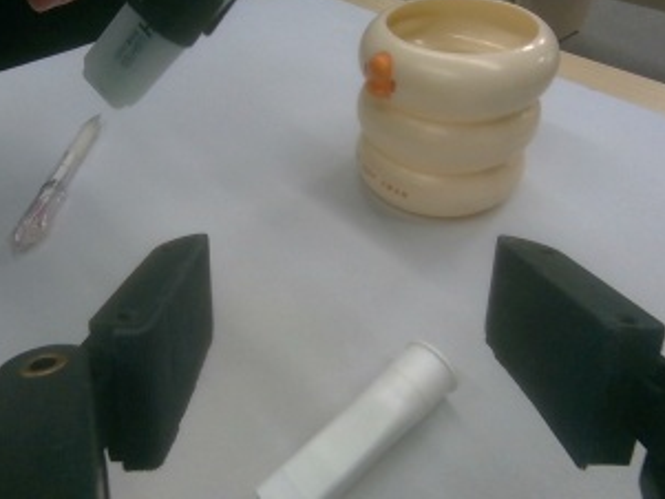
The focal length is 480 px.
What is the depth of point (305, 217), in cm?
29.3
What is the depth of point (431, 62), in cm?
22.3
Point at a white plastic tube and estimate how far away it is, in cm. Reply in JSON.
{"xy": [412, 385], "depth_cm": 18.8}
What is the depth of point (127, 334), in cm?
6.6
